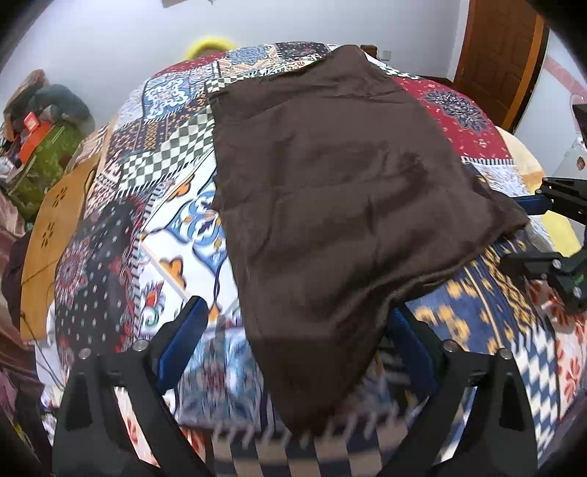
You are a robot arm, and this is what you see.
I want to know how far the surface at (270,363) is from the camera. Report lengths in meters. 0.102 m
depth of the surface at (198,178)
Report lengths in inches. 8.6 in
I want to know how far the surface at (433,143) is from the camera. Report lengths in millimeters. 195 mm
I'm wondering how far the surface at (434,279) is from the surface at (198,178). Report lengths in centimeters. 22.7 cm
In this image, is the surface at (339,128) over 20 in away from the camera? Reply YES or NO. NO
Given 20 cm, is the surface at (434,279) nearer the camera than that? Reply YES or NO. YES
